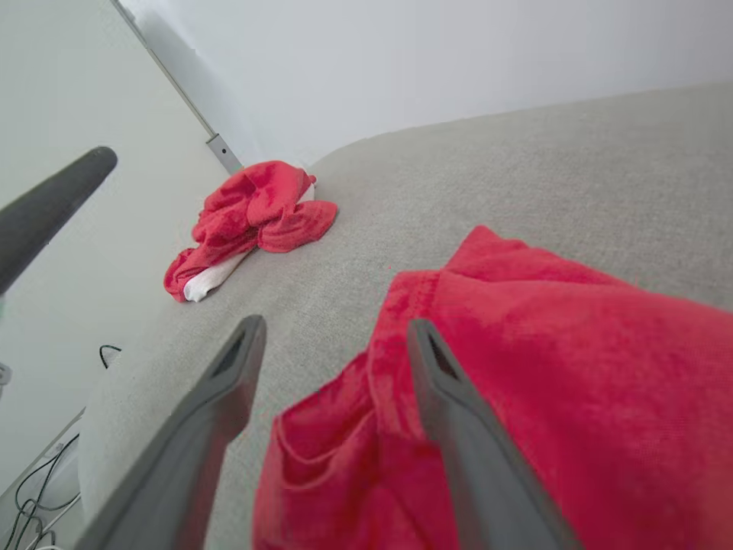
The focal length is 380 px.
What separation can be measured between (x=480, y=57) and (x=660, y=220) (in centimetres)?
50.1

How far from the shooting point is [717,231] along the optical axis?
0.150 meters

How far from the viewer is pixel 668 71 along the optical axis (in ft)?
1.466

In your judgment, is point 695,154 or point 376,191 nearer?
point 695,154

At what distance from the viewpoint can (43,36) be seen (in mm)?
721

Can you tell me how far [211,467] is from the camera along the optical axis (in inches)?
2.78

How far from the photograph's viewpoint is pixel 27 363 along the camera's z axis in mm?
814

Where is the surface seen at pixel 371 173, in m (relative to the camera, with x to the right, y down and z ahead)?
(0.004, -0.096, 0.359)

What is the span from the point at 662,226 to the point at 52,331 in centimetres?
112.5

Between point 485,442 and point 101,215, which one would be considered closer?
point 485,442

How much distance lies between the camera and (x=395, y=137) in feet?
1.434

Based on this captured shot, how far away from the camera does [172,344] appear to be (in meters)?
0.306

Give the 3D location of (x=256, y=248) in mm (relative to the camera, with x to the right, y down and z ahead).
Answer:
(-107, -25, 354)

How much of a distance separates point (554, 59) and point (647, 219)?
17.63 inches

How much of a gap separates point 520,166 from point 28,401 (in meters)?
1.144

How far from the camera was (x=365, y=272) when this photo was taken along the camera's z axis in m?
0.232

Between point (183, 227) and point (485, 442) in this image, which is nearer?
point (485, 442)
